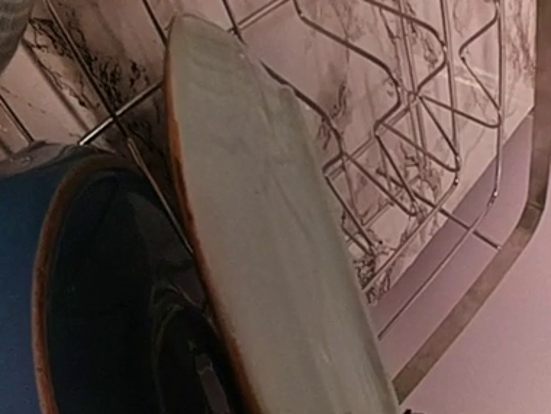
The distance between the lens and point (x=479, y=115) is 41.9 cm.
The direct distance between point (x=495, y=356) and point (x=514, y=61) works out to 27.8 cm.
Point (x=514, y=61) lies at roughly 42.4 cm from the camera.
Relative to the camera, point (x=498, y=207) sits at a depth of 48.5 cm.
